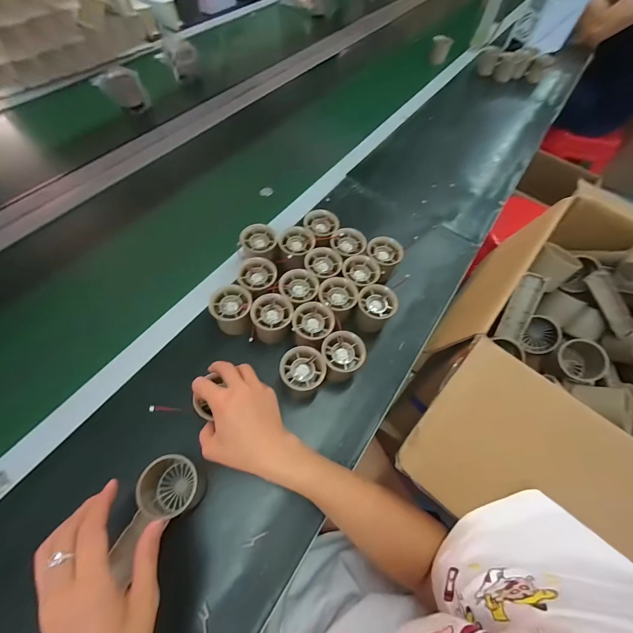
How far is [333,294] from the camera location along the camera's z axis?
462mm

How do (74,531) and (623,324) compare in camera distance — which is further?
(623,324)

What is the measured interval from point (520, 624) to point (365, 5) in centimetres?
192.4

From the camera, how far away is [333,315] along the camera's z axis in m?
0.429

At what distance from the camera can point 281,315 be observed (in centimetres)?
43.5

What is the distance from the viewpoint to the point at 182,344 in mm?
453

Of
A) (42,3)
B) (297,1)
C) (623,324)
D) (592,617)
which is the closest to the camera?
(592,617)

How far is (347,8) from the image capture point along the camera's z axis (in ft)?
4.449

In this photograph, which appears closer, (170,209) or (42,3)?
(170,209)

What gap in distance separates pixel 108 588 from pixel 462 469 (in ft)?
1.088

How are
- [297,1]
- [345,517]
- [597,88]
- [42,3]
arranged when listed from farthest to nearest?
[597,88], [297,1], [42,3], [345,517]

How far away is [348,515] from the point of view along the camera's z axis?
0.316m

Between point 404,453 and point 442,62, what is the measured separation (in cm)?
113.4

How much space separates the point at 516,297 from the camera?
18.40 inches

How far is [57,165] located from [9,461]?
2.816 feet

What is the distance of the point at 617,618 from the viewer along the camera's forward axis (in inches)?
6.55

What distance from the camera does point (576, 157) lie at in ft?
4.740

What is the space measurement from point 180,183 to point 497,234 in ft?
3.281

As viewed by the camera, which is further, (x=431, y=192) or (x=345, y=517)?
(x=431, y=192)

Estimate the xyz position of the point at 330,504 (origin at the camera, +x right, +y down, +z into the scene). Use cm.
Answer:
(1.4, 19.0, 31.5)

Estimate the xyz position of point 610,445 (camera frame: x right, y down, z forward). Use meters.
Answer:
(0.296, 0.129, 0.313)

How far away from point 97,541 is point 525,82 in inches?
54.65

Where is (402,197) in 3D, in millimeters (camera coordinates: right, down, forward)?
(177, -245, 641)
